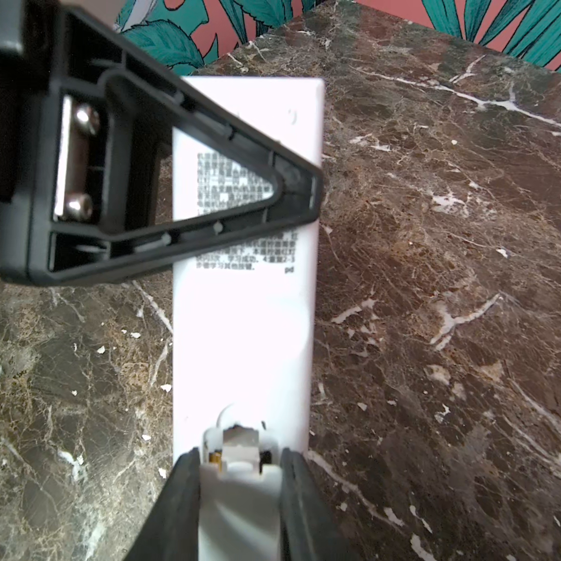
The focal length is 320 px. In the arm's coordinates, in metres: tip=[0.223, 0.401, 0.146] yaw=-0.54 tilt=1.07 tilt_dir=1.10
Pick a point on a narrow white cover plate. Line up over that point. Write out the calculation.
Narrow white cover plate: at (238, 505)
Where the gripper would land: (233, 470)
Offset right in the image ≈ 0.001 m
Offset up in the image ≈ -0.009 m
Image right, in the arm's axes = (cos(yaw), sin(yaw)) = (cos(-0.54), sin(-0.54)) = (0.858, -0.514)
Image up, in the arm's axes = (-sin(yaw), cos(yaw)) = (0.514, 0.858)
Move = offset right × image right + offset up × image up = 0.001 × (0.858, -0.514) + (-0.009) × (0.514, 0.858) = (-0.004, -0.008) m
New position = tip + move = (0.223, 0.401) + (-0.004, -0.008) = (0.219, 0.393) m
Distance to move = √((-0.004)² + (-0.008)²) = 0.009 m
Lined up already (within 0.02 m)? 0.009 < 0.02, so yes
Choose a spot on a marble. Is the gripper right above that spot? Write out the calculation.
Marble: at (132, 335)
Where the gripper would land: (233, 470)
Offset right in the image ≈ -0.107 m
Offset up in the image ≈ 0.112 m
Image right, in the arm's axes = (cos(yaw), sin(yaw)) = (cos(-0.54), sin(-0.54)) = (0.858, -0.514)
Image up, in the arm's axes = (-sin(yaw), cos(yaw)) = (0.514, 0.858)
Move = offset right × image right + offset up × image up = -0.107 × (0.858, -0.514) + 0.112 × (0.514, 0.858) = (-0.034, 0.151) m
New position = tip + move = (0.223, 0.401) + (-0.034, 0.151) = (0.189, 0.552) m
Distance to move = √((-0.034)² + 0.151²) = 0.155 m
Lined up (within 0.02 m)? 0.155 ≥ 0.02, so no
